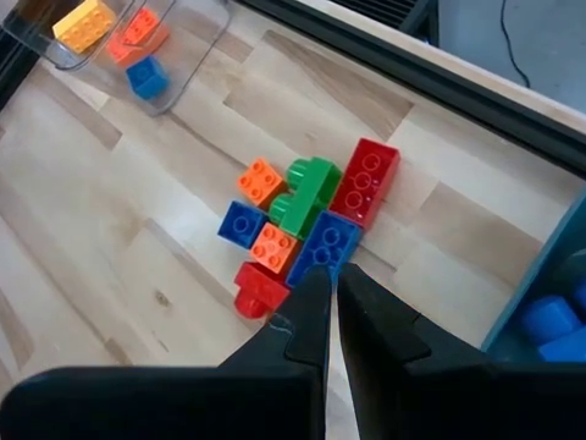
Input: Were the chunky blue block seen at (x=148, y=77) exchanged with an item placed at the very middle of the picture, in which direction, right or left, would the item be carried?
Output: Left.
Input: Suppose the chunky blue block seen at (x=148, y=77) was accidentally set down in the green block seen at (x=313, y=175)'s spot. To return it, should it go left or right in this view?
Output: Left.
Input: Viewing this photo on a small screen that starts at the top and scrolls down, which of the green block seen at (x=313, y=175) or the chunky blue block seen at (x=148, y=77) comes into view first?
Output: The chunky blue block.
